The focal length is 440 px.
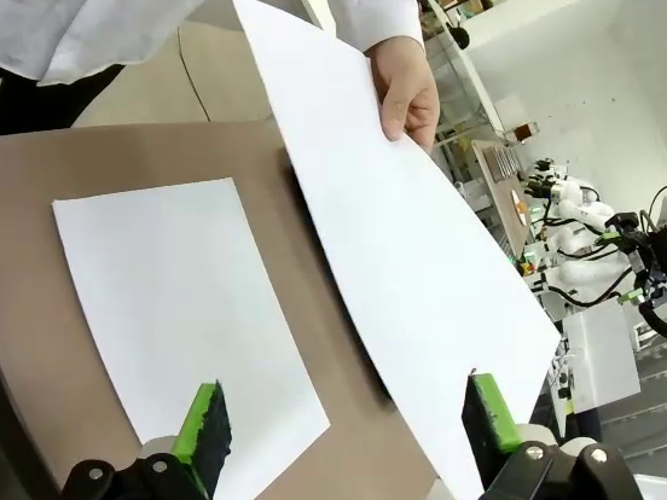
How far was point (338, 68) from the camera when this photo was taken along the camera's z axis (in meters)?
0.327

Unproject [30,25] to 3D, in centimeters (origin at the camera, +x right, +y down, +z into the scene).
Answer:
(-31.5, -23.5, 33.4)

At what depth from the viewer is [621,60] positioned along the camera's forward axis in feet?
11.673

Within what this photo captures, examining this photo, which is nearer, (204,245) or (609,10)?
(204,245)

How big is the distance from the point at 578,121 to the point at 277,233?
491.3 centimetres

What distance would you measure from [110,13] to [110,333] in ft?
1.091

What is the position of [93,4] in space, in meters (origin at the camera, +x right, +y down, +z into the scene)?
(-0.243, -0.251, 0.348)

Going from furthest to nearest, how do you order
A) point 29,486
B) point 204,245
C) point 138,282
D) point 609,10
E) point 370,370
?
point 609,10 > point 370,370 > point 204,245 > point 138,282 > point 29,486

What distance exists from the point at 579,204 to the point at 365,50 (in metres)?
2.289

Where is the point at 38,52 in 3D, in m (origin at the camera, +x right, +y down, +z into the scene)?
(-0.324, -0.218, 0.368)

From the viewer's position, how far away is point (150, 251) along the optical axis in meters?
0.349

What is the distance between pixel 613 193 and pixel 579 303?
9.524ft

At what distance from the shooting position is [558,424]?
7.193 ft

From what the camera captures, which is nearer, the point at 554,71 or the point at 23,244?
the point at 23,244

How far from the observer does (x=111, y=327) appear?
29.7 centimetres

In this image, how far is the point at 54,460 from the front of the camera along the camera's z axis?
223 mm

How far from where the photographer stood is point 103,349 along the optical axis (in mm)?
285

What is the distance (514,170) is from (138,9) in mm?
2865

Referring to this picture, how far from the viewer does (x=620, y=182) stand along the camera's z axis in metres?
4.239

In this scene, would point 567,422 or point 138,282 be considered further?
point 567,422

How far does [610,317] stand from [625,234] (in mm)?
2063

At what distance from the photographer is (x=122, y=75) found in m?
1.481

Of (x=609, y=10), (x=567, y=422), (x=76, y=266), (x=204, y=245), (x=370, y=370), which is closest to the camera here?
(x=76, y=266)
